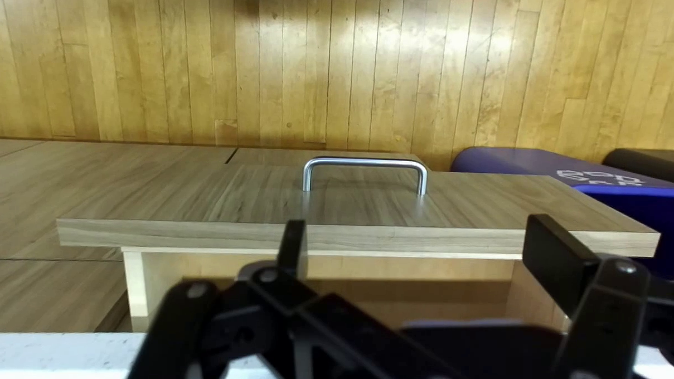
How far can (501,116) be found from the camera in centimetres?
108.7

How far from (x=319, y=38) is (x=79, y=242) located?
841 millimetres

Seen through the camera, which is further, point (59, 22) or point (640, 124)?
point (640, 124)

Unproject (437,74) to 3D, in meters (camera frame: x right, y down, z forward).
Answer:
(0.258, -0.295, 1.045)

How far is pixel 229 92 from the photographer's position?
40.37 inches

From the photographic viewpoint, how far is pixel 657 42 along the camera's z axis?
105.7 cm

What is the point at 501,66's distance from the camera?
3.441ft

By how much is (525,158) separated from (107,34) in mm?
1032

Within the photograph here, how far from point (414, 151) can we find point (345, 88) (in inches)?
9.87

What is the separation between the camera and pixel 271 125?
1056 mm

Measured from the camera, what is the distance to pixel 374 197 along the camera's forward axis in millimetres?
347

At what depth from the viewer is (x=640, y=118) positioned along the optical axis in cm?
111.5

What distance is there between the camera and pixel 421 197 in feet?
1.161

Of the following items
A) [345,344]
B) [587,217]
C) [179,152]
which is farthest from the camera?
[179,152]

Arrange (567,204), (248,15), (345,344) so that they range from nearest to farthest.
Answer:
(345,344)
(567,204)
(248,15)

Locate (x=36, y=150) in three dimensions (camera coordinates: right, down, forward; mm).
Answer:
(-634, -82, 863)

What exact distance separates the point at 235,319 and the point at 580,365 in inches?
2.99

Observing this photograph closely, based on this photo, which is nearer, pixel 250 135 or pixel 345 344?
pixel 345 344

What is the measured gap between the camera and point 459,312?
44.3cm

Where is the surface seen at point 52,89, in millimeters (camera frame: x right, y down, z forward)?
(-694, -245, 998)

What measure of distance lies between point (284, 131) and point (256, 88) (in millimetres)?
128

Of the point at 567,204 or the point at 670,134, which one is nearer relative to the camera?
the point at 567,204

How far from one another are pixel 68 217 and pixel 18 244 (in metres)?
0.272
